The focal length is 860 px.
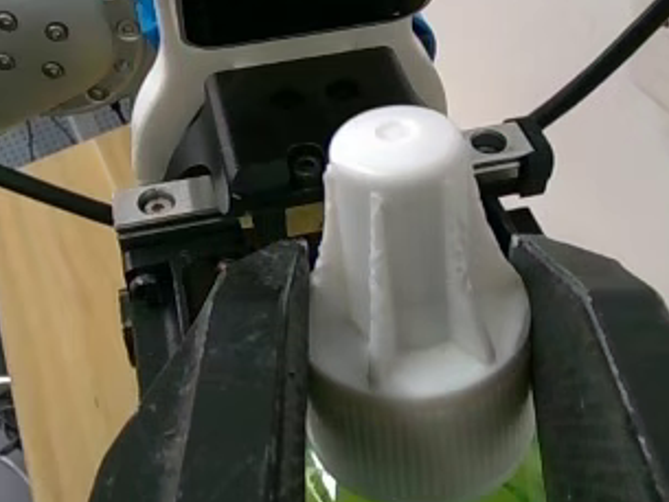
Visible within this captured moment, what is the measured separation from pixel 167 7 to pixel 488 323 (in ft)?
0.270

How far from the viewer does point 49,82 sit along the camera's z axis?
0.214 meters

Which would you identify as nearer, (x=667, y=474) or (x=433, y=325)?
(x=667, y=474)

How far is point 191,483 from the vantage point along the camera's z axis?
63mm

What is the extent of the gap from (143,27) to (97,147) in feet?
1.612

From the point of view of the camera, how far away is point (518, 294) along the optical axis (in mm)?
91

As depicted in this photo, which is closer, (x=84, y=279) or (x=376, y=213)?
(x=376, y=213)

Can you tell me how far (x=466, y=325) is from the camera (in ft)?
0.284

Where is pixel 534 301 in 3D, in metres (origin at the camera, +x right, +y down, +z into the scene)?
(0.021, 0.005, 0.091)

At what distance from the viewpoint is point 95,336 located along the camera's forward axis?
0.543 metres

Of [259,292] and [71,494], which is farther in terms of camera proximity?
[71,494]

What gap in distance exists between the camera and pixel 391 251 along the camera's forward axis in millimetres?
84

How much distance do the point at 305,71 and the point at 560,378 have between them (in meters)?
0.083

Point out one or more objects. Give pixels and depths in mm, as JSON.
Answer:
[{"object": "ribbed white cap", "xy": [411, 279], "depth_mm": 85}]

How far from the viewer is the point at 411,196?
8.1 centimetres

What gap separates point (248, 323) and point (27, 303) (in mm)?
532

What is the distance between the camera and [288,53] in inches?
5.77

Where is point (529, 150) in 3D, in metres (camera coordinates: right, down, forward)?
(0.035, -0.019, 0.155)
